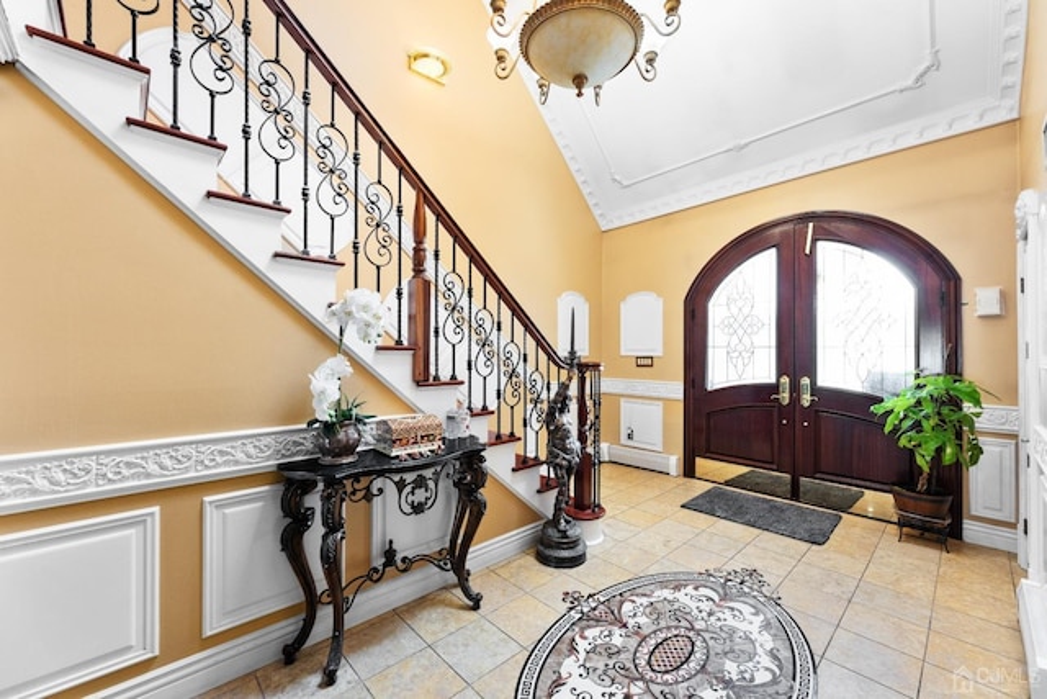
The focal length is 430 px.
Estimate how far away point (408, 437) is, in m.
2.04
